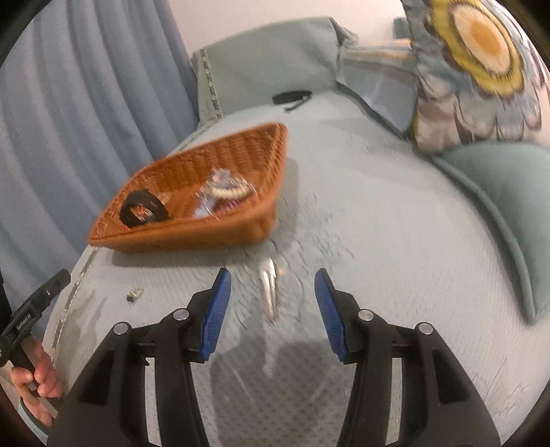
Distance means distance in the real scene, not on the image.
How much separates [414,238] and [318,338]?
12.8cm

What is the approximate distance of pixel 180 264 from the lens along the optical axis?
216 millimetres

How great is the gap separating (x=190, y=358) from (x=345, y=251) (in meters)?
0.151

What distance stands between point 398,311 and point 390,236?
7.6cm

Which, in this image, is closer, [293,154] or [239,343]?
[239,343]

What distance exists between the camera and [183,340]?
6.4 centimetres

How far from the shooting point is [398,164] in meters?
0.264

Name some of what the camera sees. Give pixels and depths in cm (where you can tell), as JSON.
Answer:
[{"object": "silver clip", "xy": [270, 289], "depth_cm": 16.2}, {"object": "teal cushion", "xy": [509, 213]}]

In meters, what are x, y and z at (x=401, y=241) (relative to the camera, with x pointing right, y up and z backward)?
(0.118, -0.017, -0.170)

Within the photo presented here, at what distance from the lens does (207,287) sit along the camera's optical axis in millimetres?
184

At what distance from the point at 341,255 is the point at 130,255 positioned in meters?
0.286

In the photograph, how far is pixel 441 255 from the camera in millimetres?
148

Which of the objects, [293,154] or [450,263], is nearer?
[450,263]

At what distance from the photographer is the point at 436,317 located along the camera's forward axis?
11.2 centimetres

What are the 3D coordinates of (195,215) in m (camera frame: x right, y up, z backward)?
(-0.087, 0.008, -0.220)

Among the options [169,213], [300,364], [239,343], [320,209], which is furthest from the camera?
[169,213]

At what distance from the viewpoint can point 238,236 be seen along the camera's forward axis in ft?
0.604

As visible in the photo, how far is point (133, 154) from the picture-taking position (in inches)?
25.75
